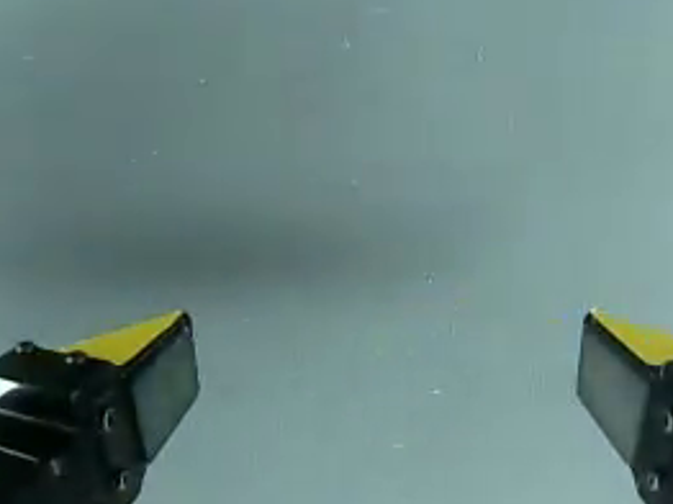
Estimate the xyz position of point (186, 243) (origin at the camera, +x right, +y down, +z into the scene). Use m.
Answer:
(-0.053, -0.002, 0.187)

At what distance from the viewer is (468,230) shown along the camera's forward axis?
194 millimetres

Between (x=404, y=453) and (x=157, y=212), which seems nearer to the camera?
(x=157, y=212)

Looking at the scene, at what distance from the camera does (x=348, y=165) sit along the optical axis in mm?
187

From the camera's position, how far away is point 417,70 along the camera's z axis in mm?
183

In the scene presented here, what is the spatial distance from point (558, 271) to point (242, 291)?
0.394ft

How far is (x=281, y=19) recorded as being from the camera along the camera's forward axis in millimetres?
176

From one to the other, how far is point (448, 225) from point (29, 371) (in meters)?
0.150

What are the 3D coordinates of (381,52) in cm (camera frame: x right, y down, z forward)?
(1.6, -7.0, 18.1)

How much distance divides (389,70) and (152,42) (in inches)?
3.39

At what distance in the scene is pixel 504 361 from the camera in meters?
0.205

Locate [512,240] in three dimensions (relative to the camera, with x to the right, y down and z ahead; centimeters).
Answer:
(6.6, -0.3, 19.6)

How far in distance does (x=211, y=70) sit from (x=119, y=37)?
0.038 metres

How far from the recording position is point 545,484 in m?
0.218

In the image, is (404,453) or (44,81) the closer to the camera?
(44,81)

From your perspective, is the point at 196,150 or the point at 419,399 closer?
the point at 196,150

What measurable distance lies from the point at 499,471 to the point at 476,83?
0.162m

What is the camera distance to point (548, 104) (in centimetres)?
18.8

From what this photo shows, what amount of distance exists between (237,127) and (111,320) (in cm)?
8.6

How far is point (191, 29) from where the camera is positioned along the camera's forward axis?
0.572 feet

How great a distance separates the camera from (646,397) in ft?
0.255
